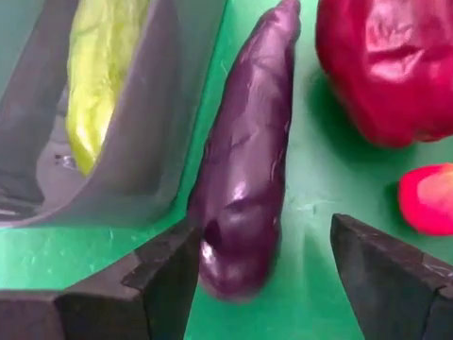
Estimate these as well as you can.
1. Say how far the tool tip is from the purple eggplant. No need to be exact.
0.02 m
2. If the jaws kept going straight ahead, would they pass within 0.04 m of the dark tray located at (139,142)? (Y/N)
N
